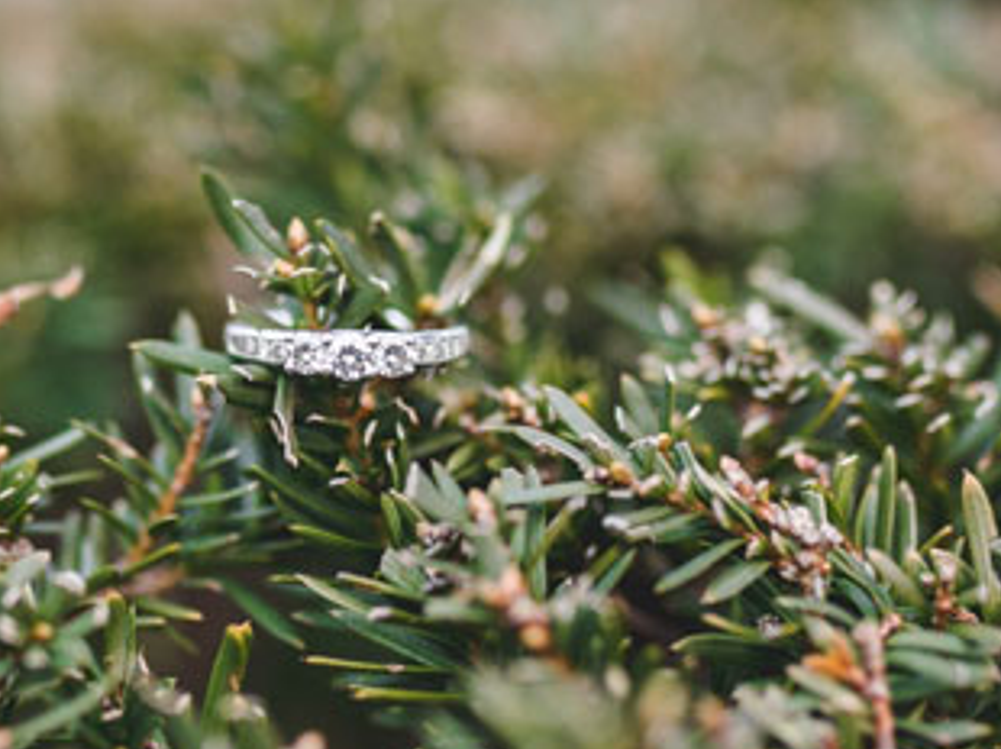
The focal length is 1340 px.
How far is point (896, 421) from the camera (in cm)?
12.6
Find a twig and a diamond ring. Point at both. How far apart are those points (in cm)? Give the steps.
Twig: pixel (179, 472), depth: about 11.8 cm
Diamond ring: pixel (347, 350), depth: about 10.6 cm
Difference in the image plane: about 1.8 cm
Depth difference = 11.8 - 10.6 = 1.2 cm
Straight-line distance = sqrt(difference in the image plane^2 + depth difference^2) = sqrt(1.8^2 + 1.2^2) = 2.2 cm
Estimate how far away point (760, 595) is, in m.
0.11
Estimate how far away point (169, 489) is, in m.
0.12
